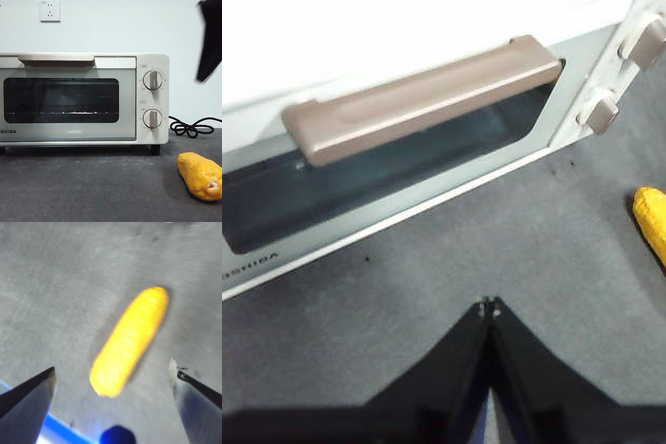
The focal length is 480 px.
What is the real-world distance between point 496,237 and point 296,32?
9.48 inches

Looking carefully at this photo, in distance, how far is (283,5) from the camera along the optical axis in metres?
0.22

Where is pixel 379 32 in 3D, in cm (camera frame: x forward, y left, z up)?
(21.7, 2.8, 8.4)

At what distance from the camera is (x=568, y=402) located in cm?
7.7

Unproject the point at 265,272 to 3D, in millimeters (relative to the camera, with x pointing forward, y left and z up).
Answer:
(329, 115, -33)

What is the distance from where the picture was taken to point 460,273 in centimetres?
38.6

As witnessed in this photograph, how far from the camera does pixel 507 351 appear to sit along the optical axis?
0.317 ft

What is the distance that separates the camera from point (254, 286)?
361 millimetres

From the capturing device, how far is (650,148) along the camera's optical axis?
479 mm

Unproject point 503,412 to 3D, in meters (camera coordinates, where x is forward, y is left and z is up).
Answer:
(0.103, -0.013, -0.041)

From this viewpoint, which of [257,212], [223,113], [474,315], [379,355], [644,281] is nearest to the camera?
[474,315]

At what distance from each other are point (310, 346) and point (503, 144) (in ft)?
0.65

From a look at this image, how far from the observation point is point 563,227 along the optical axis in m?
0.42

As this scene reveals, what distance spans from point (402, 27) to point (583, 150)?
11.42 inches

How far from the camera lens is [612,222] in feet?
1.41

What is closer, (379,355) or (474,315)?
(474,315)

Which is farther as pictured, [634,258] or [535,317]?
[634,258]

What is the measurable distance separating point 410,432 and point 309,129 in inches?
6.71

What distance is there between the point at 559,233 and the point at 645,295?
9.0cm

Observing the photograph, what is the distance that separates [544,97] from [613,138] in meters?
0.18

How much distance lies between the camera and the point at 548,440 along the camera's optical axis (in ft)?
0.20

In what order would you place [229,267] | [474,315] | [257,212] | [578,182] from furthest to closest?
[578,182] > [229,267] > [257,212] > [474,315]

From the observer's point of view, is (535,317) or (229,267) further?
(535,317)
